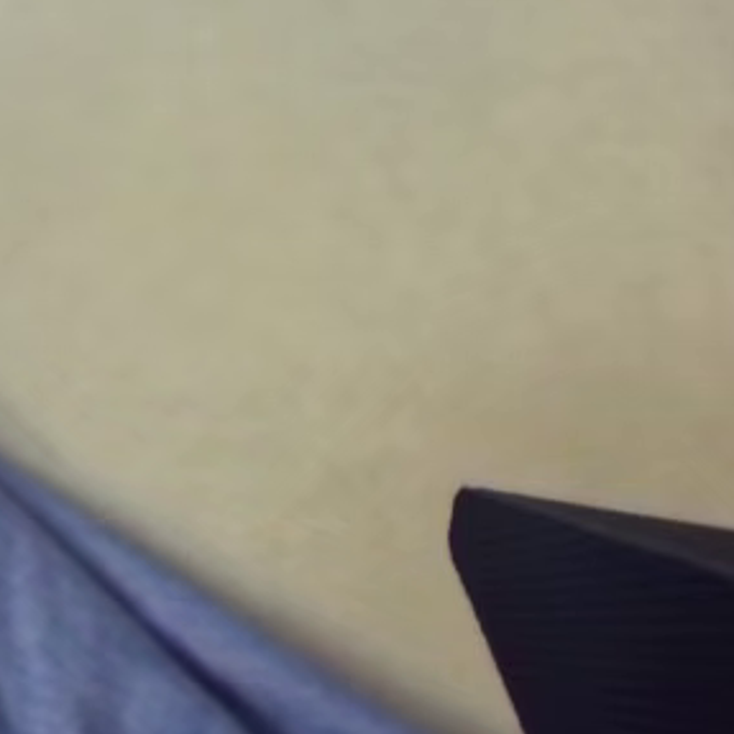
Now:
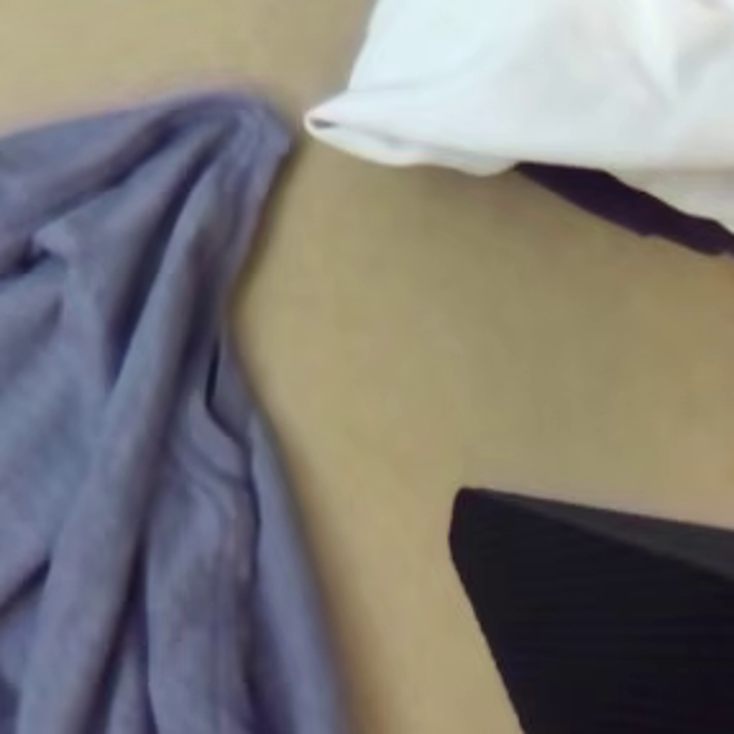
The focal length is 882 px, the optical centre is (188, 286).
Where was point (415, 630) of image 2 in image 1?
out of view
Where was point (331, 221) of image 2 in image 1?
out of view
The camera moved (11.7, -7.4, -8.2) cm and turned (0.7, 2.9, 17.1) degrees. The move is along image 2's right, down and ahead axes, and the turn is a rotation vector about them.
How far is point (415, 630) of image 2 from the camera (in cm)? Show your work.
In image 1: out of view, so can't triangulate
Depth by eye ≈ 27.3 cm
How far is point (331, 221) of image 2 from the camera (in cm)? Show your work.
In image 1: out of view, so can't triangulate
Depth by eye ≈ 34.1 cm
